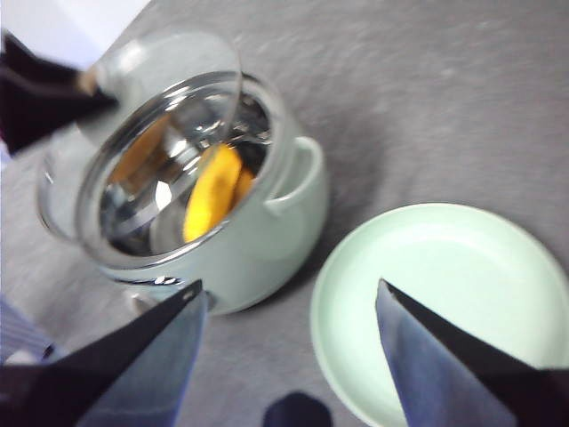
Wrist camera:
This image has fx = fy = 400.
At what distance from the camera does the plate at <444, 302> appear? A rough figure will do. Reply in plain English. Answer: From where the picture was taken, the plate at <444, 302> is about 34 cm away.
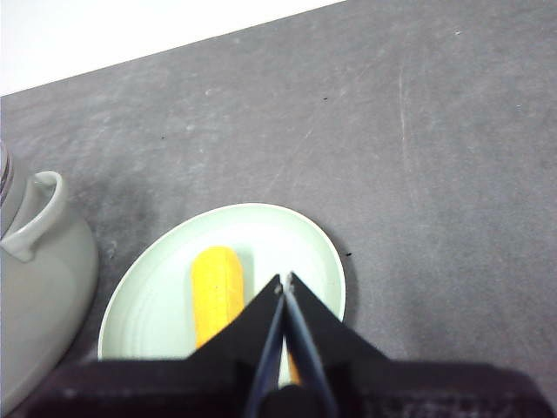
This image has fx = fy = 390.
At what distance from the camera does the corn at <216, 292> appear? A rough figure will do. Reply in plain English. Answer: From where the picture was taken, the corn at <216, 292> is about 30 cm away.
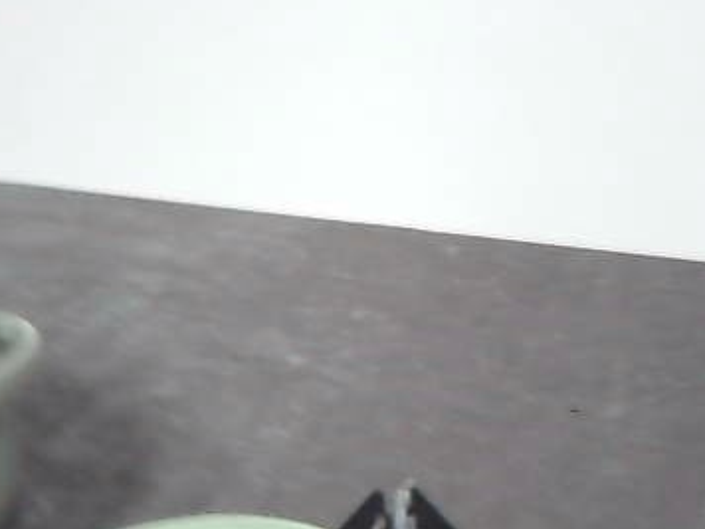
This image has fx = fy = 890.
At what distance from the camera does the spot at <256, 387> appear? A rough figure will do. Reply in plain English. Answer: From where the picture was taken, the spot at <256, 387> is about 57 cm away.
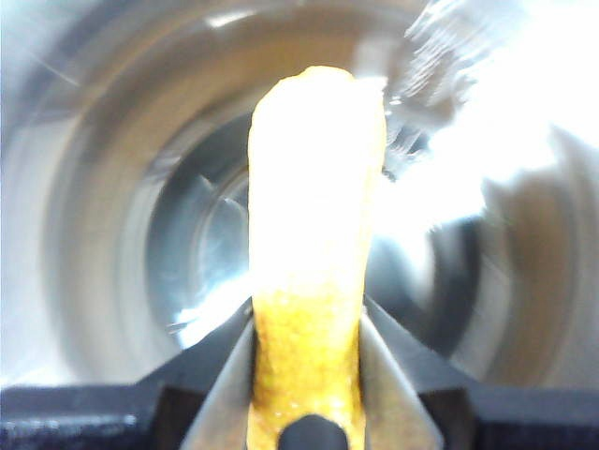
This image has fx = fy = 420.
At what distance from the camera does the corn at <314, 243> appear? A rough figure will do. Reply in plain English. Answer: From where the picture was taken, the corn at <314, 243> is about 10 cm away.
